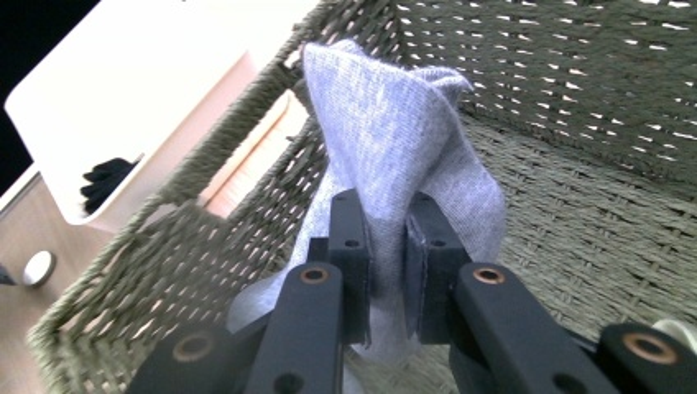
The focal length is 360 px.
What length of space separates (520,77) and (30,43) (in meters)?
1.03

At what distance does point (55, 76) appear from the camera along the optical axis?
0.42 m

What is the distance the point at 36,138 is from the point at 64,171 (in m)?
0.07

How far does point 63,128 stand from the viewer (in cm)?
39.6

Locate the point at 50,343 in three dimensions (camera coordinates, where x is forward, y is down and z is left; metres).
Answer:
(0.154, 0.065, 0.130)

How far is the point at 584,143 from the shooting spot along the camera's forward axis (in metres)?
0.21

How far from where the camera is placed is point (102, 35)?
16.99 inches

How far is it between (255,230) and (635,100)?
0.21 metres

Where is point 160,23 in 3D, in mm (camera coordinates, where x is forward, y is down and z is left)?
(426, -207, 226)

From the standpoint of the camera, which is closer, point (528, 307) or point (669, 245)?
point (528, 307)

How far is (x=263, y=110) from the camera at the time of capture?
18.6 cm

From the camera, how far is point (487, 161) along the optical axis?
0.767ft

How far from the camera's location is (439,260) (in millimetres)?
76

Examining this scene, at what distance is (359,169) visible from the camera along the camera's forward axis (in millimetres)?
100

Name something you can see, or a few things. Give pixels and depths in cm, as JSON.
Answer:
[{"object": "grey sock", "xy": [403, 140], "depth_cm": 9.0}]

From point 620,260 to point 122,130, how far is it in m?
0.45

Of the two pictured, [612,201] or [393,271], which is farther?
[612,201]

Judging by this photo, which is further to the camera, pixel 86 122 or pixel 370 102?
pixel 86 122
